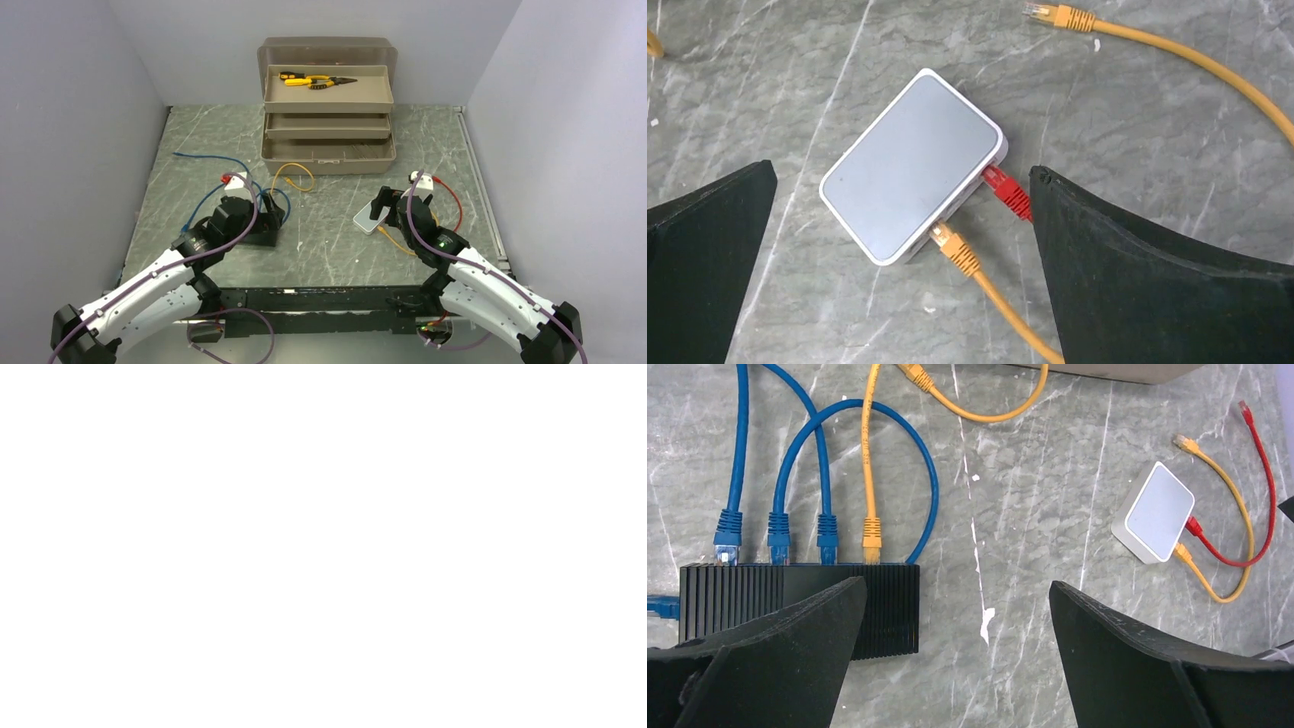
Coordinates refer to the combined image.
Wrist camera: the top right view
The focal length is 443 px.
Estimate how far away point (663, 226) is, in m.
0.089
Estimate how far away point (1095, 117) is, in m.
0.257
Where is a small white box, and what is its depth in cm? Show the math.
Location: (882, 184)
Opposite edges: (851, 235), (972, 103)
Size in pixels = √((972 - 851)² + (235 - 103)²) = 179 px
Actual size ≈ 10.3 cm
Distance = focal length · actual size / size in pixels = 443 · 10.3 / 179 = 25.5 cm
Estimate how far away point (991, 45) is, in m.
0.284
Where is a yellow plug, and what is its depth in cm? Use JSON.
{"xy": [957, 249], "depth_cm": 24.0}
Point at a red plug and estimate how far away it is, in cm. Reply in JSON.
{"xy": [1007, 188], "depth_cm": 24.0}
